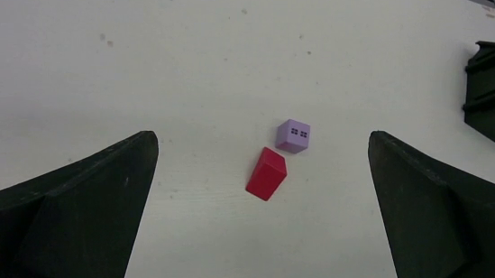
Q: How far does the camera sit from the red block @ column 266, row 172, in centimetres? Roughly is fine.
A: about 39 centimetres
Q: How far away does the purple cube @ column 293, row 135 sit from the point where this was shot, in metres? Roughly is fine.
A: about 0.41 metres
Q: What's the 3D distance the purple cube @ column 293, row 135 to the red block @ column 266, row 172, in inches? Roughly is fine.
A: about 2 inches
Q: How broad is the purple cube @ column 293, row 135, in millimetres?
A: about 38 millimetres
